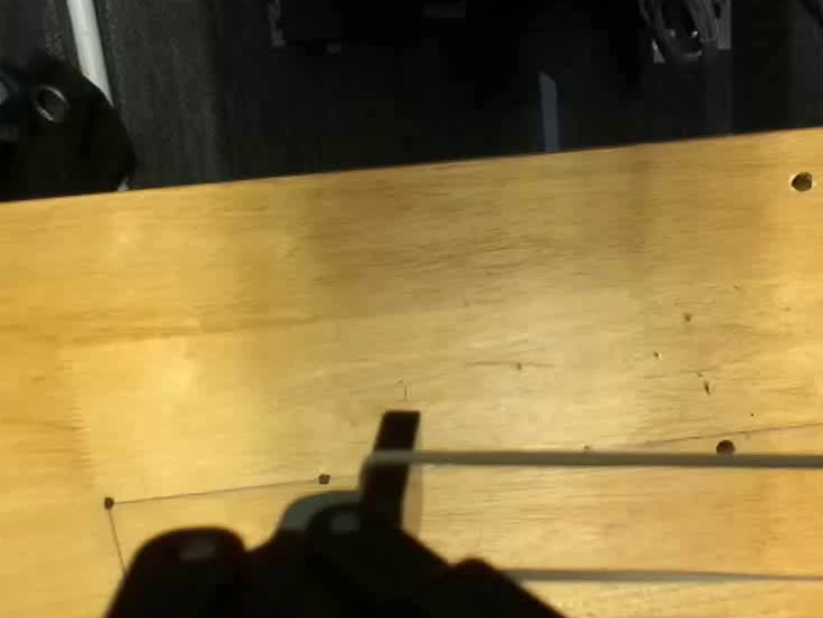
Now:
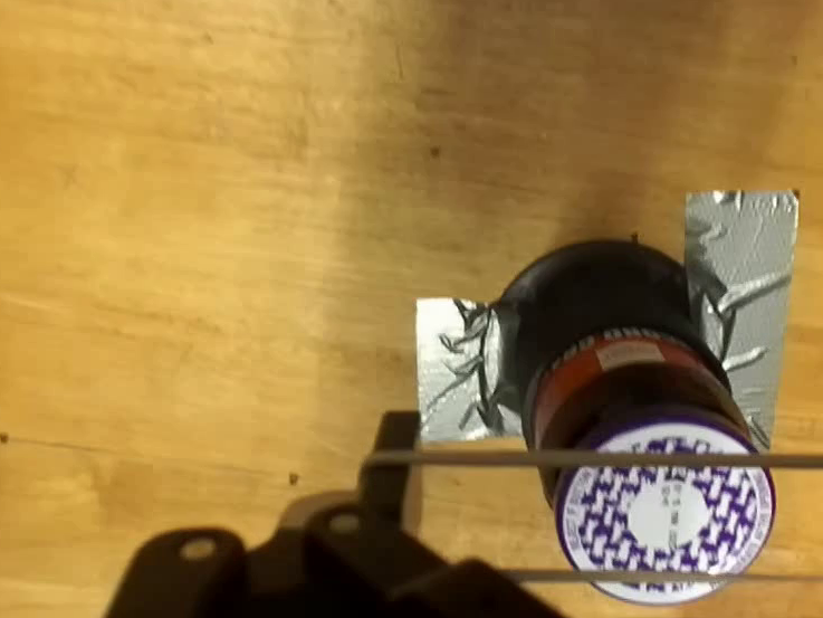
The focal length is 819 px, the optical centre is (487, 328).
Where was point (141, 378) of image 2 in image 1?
out of view
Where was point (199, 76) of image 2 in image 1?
out of view
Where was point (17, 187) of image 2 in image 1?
out of view
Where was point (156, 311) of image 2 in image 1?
out of view
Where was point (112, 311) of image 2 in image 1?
out of view
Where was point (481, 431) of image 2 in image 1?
out of view
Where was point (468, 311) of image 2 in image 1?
out of view
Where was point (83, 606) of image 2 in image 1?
out of view
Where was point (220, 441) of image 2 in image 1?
out of view
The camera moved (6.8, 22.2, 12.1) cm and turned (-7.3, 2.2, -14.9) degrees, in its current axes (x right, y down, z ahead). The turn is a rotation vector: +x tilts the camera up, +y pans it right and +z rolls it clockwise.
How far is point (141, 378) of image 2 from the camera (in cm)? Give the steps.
Match in image 1: out of view, so can't triangulate
Depth ≈ 36.9 cm
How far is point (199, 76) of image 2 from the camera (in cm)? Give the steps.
Match in image 1: out of view, so can't triangulate
Depth ≈ 33.1 cm
